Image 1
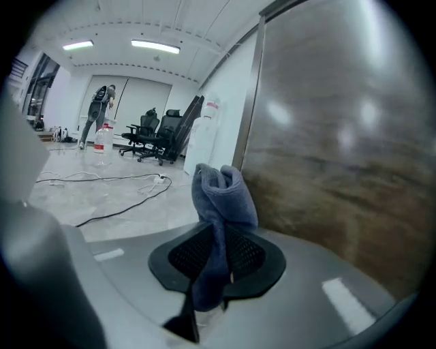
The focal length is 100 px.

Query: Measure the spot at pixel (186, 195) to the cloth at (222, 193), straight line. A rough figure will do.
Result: approximately 75 centimetres
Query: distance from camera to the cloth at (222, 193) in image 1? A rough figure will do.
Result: approximately 9 centimetres
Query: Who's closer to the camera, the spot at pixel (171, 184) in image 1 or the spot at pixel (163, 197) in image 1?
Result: the spot at pixel (163, 197) in image 1
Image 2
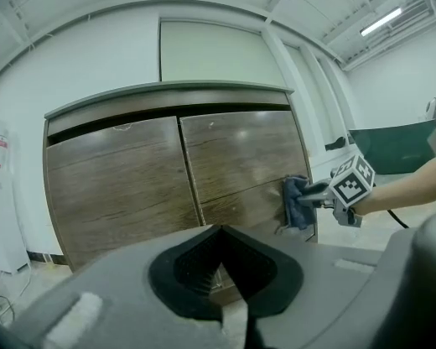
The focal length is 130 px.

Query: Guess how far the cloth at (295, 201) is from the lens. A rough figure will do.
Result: approximately 32 centimetres
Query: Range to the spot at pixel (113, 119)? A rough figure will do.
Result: approximately 22 centimetres
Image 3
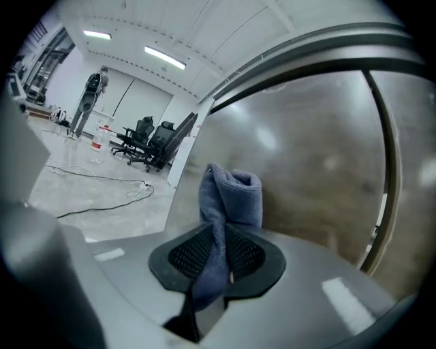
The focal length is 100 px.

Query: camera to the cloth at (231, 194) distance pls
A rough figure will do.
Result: approximately 10 centimetres
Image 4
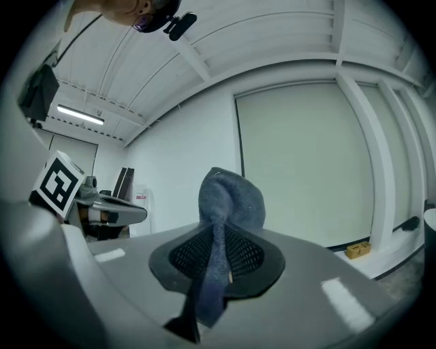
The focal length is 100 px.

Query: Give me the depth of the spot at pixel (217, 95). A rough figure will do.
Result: approximately 122 centimetres
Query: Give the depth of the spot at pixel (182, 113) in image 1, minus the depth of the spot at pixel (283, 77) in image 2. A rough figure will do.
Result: 154 centimetres
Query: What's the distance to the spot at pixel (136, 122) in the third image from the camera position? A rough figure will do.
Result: approximately 245 centimetres
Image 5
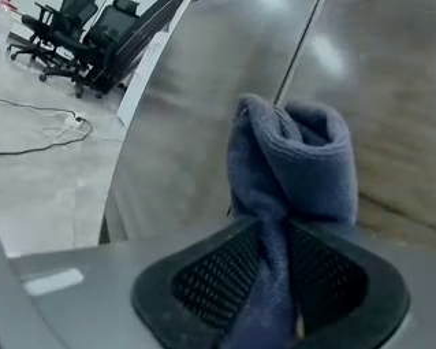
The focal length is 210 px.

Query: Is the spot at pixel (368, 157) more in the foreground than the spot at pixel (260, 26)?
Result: yes
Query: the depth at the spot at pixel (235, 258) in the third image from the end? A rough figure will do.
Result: approximately 8 centimetres
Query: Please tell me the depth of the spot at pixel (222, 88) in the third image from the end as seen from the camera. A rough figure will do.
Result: approximately 26 centimetres
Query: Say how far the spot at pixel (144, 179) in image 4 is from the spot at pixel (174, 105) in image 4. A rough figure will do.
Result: approximately 150 centimetres
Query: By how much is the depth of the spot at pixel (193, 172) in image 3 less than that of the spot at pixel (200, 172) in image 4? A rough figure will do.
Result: 90 centimetres
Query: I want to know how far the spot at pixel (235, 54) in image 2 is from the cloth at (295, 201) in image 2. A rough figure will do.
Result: approximately 166 centimetres
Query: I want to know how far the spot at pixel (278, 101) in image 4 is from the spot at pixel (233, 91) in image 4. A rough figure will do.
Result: approximately 62 centimetres
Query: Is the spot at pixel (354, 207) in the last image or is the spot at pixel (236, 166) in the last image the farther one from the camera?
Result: the spot at pixel (236, 166) in the last image
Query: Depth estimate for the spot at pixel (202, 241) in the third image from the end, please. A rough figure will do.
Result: approximately 8 centimetres
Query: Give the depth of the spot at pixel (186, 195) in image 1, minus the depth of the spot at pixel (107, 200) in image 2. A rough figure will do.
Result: 55 centimetres
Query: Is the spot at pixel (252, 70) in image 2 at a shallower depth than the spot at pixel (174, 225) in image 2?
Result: no
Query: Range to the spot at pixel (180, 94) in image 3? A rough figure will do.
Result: approximately 284 centimetres
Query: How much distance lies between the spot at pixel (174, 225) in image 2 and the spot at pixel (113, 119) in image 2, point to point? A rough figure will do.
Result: approximately 27 centimetres
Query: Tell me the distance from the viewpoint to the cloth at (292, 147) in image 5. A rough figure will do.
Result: approximately 9 centimetres
